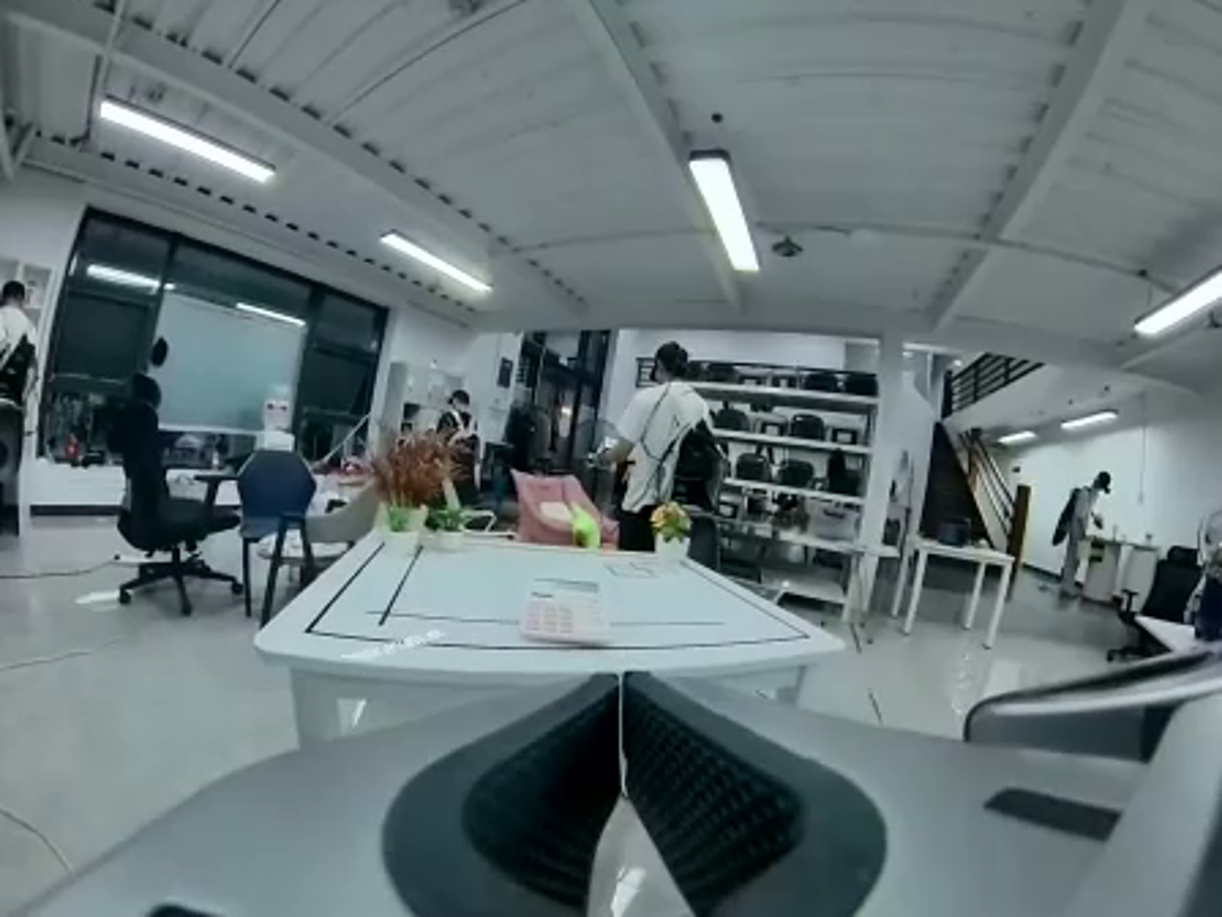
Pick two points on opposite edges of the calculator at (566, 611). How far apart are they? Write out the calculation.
Real span: about 10.9 cm
Edge pixels: (525, 611), (604, 611)
Span in pixels = 604 - 525 = 79 px
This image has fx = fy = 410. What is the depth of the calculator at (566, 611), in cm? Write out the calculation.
Distance from the camera = focal length * real span / span in pixels = 410 * 10.9 / 79 = 56.6 cm
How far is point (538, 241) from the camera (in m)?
3.286
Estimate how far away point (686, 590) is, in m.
0.803
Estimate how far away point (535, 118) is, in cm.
184.4
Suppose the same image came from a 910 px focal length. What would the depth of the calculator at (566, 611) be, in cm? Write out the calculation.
Distance from the camera = focal length * real span / span in pixels = 910 * 10.9 / 79 = 125.6 cm
